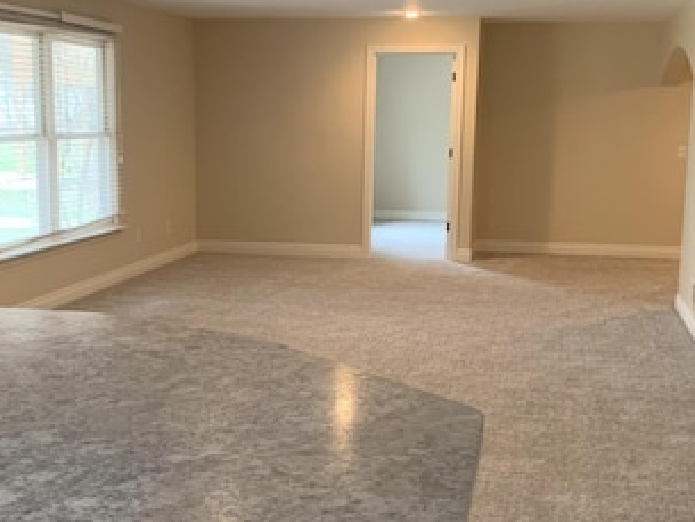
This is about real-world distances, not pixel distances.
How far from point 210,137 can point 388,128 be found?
3.43 meters

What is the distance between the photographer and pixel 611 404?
16.1 ft

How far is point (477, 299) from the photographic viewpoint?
7.49 meters

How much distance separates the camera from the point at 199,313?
6.91 metres

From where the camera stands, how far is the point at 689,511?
3610mm

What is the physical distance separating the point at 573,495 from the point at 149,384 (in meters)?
2.21

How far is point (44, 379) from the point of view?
1.97 m

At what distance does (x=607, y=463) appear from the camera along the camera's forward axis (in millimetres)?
4068

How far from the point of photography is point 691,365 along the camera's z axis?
564 centimetres

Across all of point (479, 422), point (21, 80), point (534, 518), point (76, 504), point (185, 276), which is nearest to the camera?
point (76, 504)

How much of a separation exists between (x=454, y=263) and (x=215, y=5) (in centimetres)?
299

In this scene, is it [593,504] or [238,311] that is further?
[238,311]

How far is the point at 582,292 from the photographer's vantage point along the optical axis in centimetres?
777

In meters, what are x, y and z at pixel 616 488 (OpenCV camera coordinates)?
(0.99, 0.84, 3.80)

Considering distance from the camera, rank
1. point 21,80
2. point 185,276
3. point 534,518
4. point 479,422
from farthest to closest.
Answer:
point 185,276 → point 21,80 → point 534,518 → point 479,422

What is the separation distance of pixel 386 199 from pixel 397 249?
279cm

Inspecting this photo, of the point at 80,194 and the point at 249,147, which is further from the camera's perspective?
the point at 249,147

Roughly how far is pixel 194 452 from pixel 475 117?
25.7 ft

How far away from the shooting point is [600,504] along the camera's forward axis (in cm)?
365

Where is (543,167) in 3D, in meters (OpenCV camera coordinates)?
(1.80, -0.85, 9.66)

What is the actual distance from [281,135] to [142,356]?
7.46 metres

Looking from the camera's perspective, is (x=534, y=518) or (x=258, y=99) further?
(x=258, y=99)

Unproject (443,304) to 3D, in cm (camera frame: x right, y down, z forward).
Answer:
(67, 31, 731)
